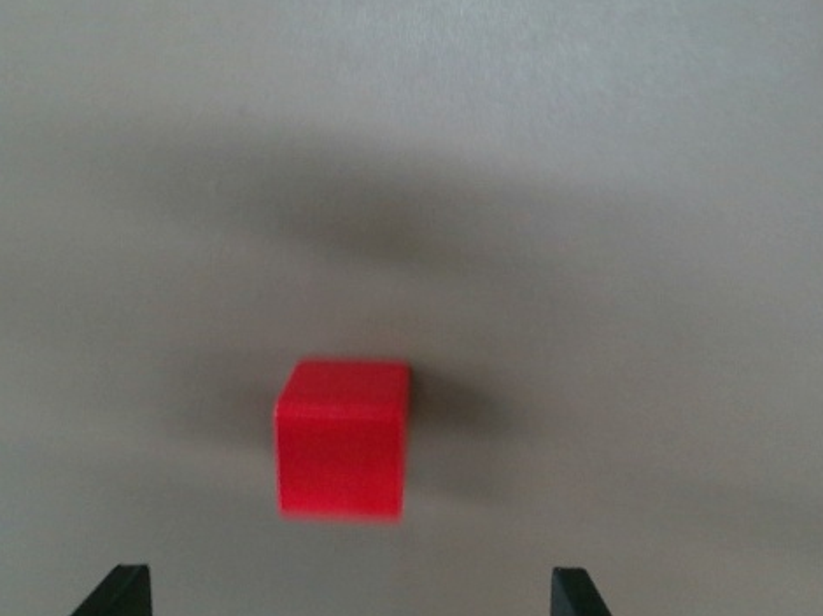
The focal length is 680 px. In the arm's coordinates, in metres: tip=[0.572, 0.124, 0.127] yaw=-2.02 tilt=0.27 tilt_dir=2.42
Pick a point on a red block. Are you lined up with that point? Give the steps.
Red block: at (342, 410)
Where the gripper would land: (384, 415)
Offset right in the image ≈ -0.015 m
Offset up in the image ≈ 0.003 m
Image right, in the arm's axes = (cos(yaw), sin(yaw)) = (cos(-2.02), sin(-2.02)) = (-0.434, -0.901)
Image up, in the arm's axes = (-sin(yaw), cos(yaw)) = (0.901, -0.434)
Move = offset right × image right + offset up × image up = -0.015 × (-0.434, -0.901) + 0.003 × (0.901, -0.434) = (0.009, 0.012) m
Goal = tip + move = (0.572, 0.124) + (0.009, 0.012) = (0.581, 0.136) m
Distance to move = √(0.009² + 0.012²) = 0.015 m
Lined up (within 0.02 m)? 0.015 < 0.02, so yes
